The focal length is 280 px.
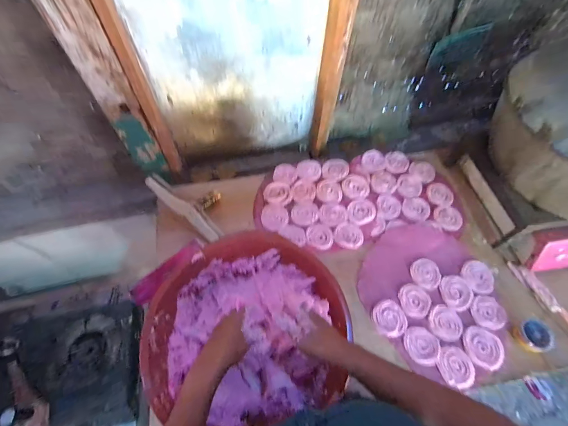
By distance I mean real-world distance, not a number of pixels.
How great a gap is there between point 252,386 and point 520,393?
5.118 ft

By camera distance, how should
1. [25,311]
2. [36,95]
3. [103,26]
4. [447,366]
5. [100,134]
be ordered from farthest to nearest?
[25,311] > [100,134] > [36,95] > [447,366] > [103,26]

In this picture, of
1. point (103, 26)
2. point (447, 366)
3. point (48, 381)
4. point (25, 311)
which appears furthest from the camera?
point (25, 311)

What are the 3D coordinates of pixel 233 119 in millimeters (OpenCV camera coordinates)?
(-154, -284, 853)

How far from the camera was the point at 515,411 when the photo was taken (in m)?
1.338

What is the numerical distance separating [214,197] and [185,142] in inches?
8.65

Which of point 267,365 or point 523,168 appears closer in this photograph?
point 267,365

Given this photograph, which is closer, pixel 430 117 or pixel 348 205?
pixel 348 205

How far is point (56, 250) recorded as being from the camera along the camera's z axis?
1083 mm

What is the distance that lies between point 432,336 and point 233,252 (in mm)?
488

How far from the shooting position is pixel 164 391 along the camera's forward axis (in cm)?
47.8

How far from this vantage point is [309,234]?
30.23 inches

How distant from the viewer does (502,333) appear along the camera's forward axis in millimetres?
640

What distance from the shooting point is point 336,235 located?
76.5 centimetres

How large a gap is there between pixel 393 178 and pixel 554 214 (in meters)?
0.375

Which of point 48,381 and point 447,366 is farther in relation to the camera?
point 48,381

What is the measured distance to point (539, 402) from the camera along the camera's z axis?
1.342 metres

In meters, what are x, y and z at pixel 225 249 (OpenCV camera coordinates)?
(-0.128, 0.079, 0.612)

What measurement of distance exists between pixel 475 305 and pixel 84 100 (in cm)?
111.2

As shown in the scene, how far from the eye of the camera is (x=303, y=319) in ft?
1.504

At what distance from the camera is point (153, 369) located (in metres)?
0.479

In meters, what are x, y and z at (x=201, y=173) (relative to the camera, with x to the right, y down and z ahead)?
(-0.279, -0.132, 0.942)

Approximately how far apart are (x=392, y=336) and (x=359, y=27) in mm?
777
